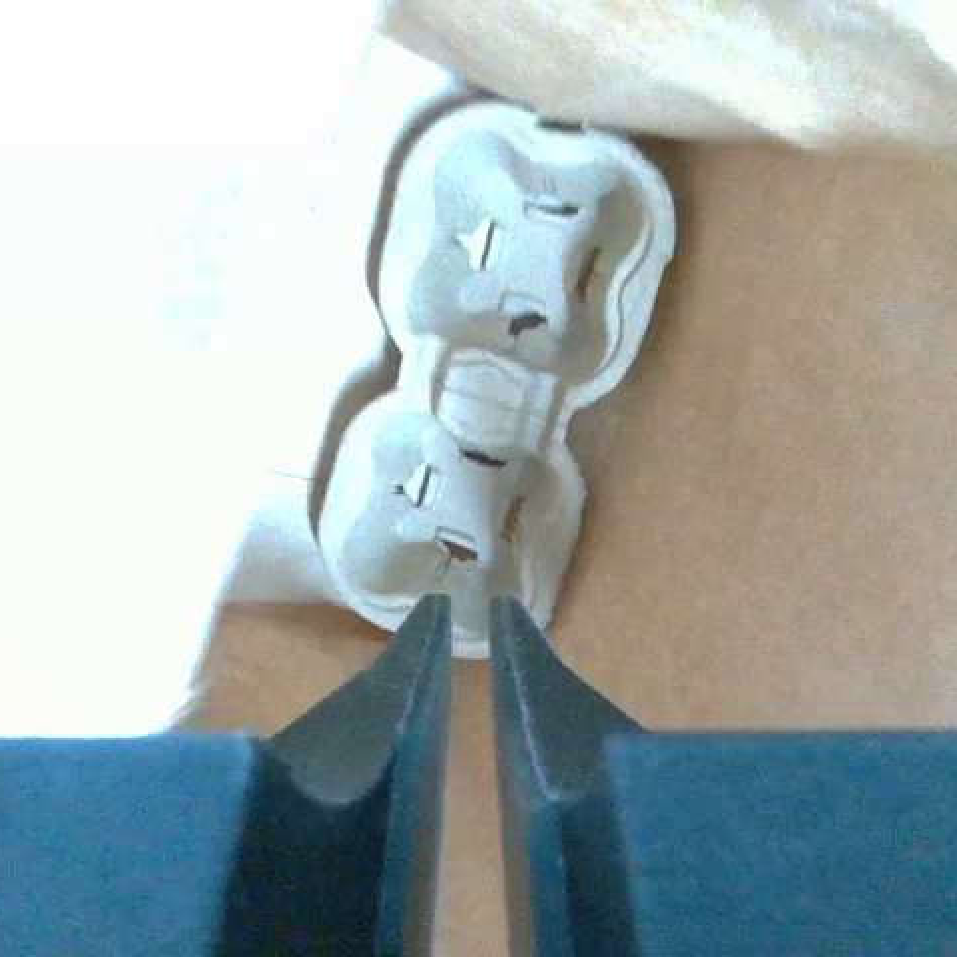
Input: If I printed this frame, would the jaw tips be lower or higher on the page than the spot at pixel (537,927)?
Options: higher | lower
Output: higher
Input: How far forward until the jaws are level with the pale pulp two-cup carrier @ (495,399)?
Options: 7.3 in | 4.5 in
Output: 7.3 in
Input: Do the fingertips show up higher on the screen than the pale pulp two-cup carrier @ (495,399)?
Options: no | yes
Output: no
